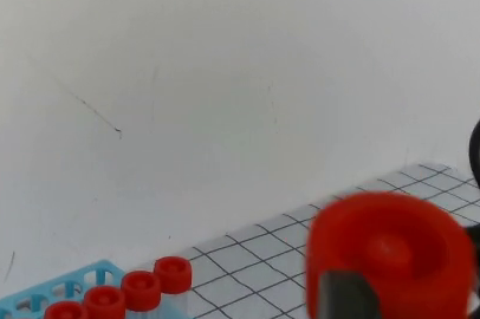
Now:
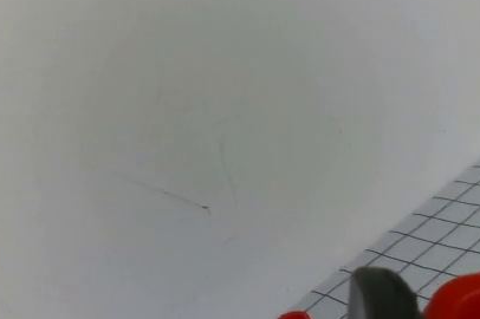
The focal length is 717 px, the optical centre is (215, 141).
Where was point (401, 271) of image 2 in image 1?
[281, 254]
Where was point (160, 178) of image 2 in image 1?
[82, 83]
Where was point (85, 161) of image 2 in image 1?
[11, 36]
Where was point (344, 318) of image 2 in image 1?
[217, 280]
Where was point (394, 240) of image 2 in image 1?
[285, 223]
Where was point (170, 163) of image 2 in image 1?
[98, 72]
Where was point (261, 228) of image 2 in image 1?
[166, 169]
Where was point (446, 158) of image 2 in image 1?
[357, 163]
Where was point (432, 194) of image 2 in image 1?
[333, 192]
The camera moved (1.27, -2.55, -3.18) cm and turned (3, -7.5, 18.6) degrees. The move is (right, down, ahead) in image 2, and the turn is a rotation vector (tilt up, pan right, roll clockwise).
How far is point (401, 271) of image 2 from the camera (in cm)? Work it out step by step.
Match in image 1: (281, 254)
Lens distortion: small
Corrected for the turn = (281, 254) rotated by (-3, 7.5, -18.6) degrees = (417, 252)
Parallax in y = 252 − 271 = -19 px
Pixels from centre = 252 − 141 = 111 px
Depth = (focal length × move down − pixels from centre × move ahead) / parallax = (717 × (-2.55) − 111 × (-3.18)) / (-19) = (-1828.35 − (-352.98)) / (-19) = -1475.37 / (-19) = 77.7 cm
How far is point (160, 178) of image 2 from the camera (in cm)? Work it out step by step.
Match in image 1: (82, 83)
Lens distortion: small
Corrected for the turn = (82, 83) rotated by (-3, 7.5, -18.6) degrees = (171, 150)
Parallax in y = 150 − 178 = -28 px
Pixels from centre = 150 − 141 = 9 px
Depth = (focal length × move down − pixels from centre × move ahead) / parallax = (717 × (-2.55) − 9 × (-3.18)) / (-28) = (-1828.35 − (-28.62)) / (-28) = -1799.73 / (-28) = 64.3 cm
